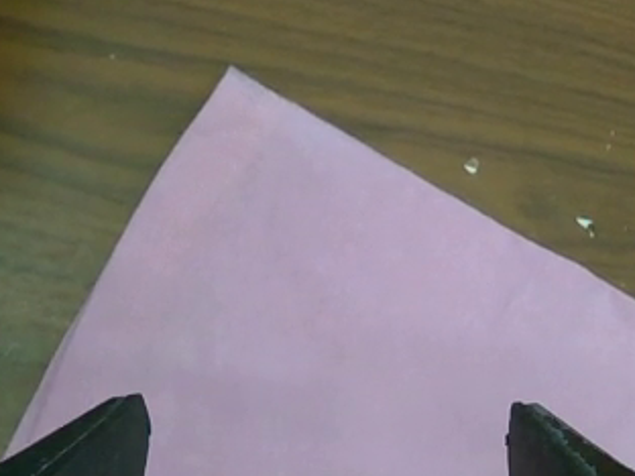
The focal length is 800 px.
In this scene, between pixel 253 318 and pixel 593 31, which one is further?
pixel 593 31

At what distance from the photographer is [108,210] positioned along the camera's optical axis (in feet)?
0.867

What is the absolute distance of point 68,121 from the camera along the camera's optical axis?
266 mm

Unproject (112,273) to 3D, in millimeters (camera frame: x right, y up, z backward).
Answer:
(-66, -12, -261)

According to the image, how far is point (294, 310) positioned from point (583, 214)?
11.3 cm

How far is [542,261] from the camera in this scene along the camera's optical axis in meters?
0.284

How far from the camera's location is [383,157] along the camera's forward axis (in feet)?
0.920

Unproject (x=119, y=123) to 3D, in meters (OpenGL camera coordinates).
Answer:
(-0.065, 0.037, -0.269)

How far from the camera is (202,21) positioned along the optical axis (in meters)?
0.278

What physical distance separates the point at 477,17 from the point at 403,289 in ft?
0.344

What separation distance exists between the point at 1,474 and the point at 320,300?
0.563ft

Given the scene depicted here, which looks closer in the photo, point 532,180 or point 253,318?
point 253,318

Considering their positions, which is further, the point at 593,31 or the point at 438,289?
the point at 593,31

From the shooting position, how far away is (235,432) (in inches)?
10.24

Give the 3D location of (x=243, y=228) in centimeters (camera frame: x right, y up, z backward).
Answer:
(-2.5, 0.3, -27.0)

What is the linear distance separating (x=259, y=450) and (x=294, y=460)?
12mm

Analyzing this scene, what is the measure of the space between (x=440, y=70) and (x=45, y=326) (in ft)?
0.529

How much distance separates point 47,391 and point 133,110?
95 millimetres

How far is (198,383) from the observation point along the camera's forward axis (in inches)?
10.26

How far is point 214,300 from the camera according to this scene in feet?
0.870

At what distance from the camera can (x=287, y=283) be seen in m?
0.270
